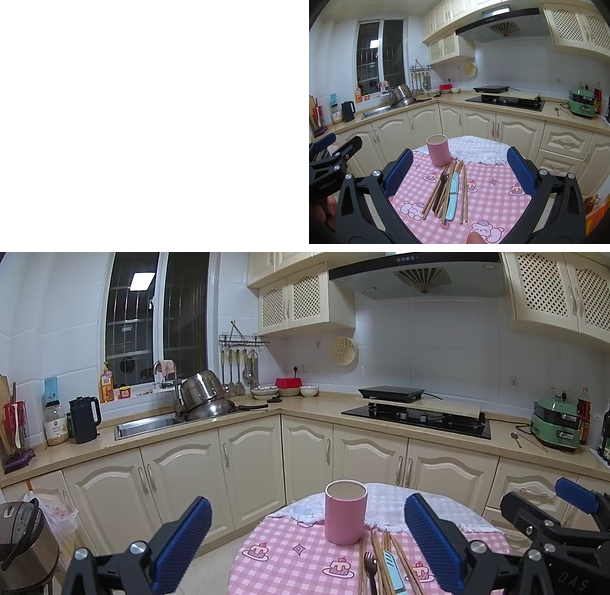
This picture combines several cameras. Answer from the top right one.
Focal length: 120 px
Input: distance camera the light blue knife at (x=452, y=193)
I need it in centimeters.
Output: 29.5 centimeters.
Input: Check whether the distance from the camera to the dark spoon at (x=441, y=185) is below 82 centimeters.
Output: Yes.
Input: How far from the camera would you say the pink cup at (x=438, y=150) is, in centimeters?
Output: 41.2 centimeters.
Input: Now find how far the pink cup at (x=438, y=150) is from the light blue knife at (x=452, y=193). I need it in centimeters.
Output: 16.8 centimeters.
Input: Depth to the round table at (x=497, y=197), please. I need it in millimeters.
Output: 270 millimeters.
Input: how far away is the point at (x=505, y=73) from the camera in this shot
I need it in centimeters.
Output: 130.6 centimeters.
